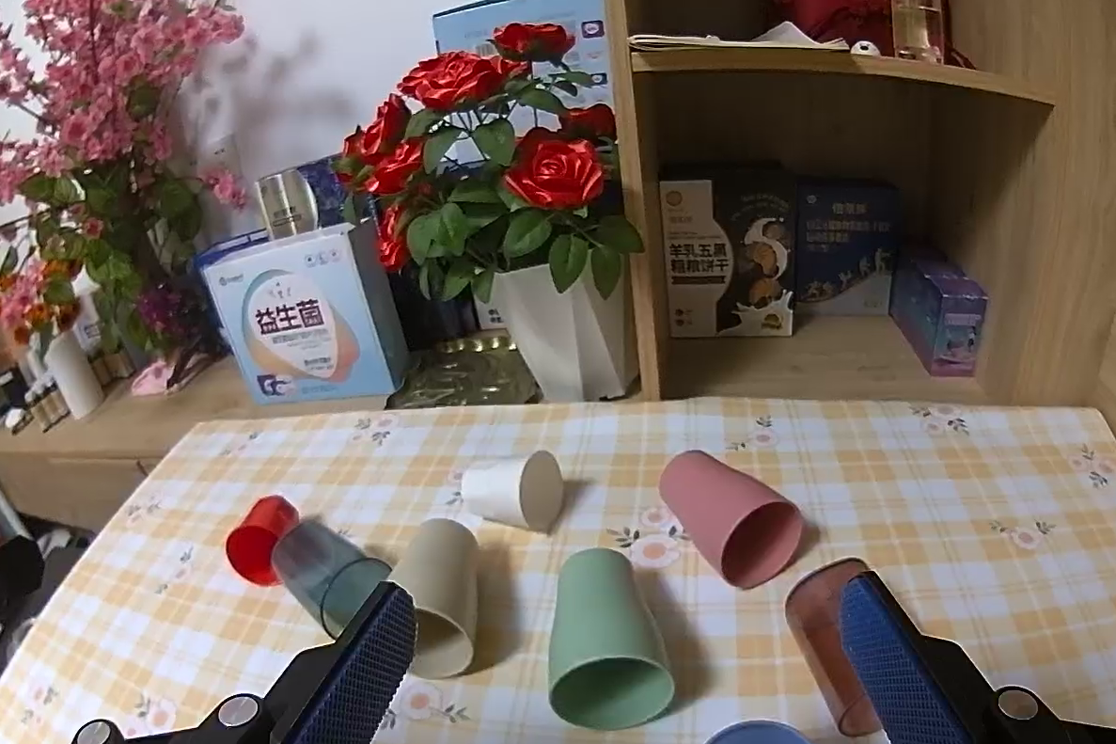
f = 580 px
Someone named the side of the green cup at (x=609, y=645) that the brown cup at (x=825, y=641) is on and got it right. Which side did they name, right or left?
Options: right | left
right
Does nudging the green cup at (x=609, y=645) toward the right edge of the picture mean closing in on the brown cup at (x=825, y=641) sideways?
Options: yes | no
yes
